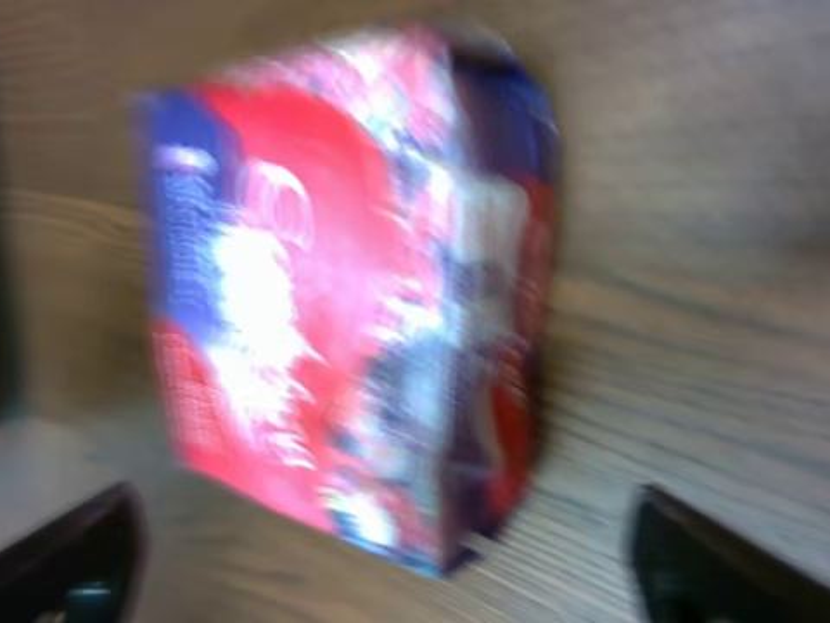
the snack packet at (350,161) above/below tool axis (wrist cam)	4.9 centimetres up
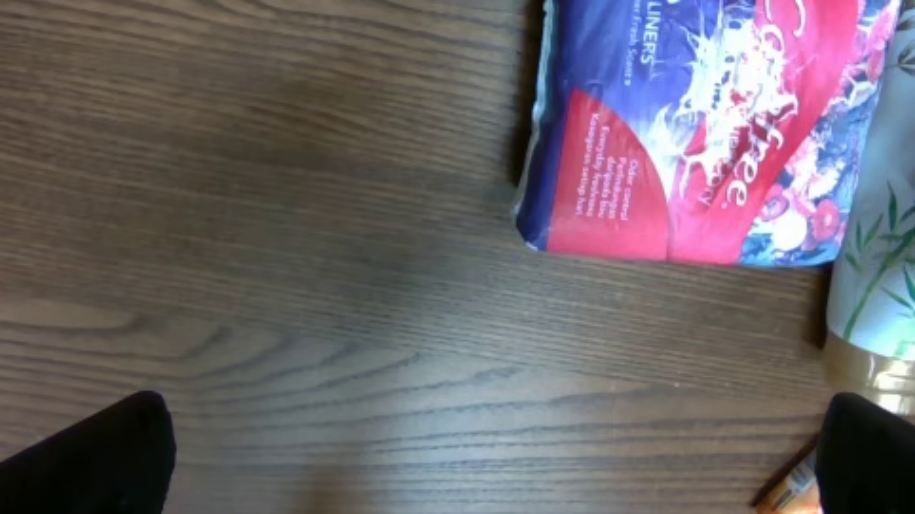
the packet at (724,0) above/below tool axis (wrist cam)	4.4 centimetres up
